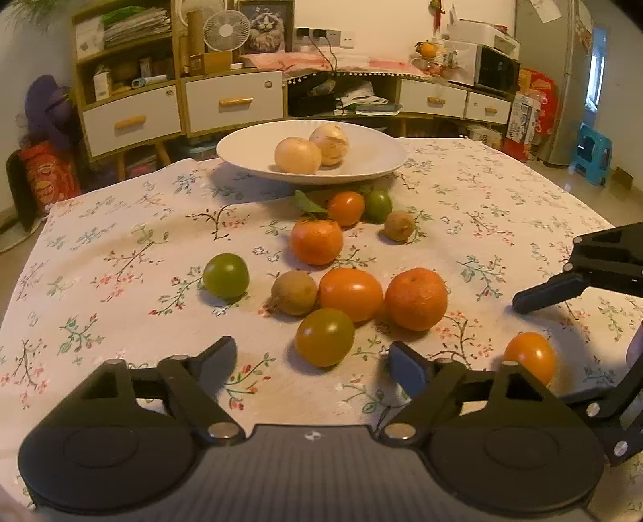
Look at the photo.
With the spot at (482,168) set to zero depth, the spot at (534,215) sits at -0.11m.
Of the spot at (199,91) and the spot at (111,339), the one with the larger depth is the spot at (199,91).
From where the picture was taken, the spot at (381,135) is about 0.35m away.
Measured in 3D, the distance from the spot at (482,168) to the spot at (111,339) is 0.51m.
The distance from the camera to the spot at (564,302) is 0.18m.
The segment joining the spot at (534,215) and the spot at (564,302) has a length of 0.16m.
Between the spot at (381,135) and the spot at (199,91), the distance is 0.85m.
